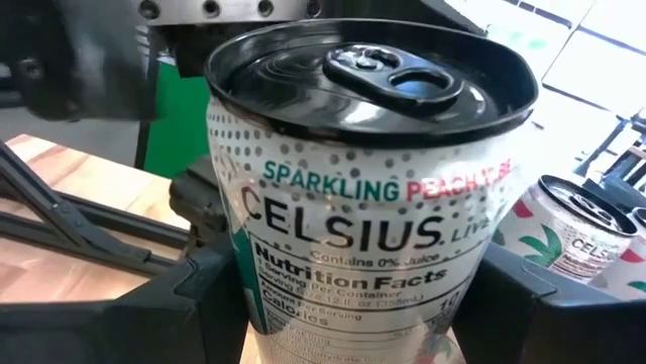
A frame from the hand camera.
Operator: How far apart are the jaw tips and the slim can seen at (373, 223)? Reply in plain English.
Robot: From the end effector fingertips to the slim can seen at (373, 223) it is 5.9 cm.
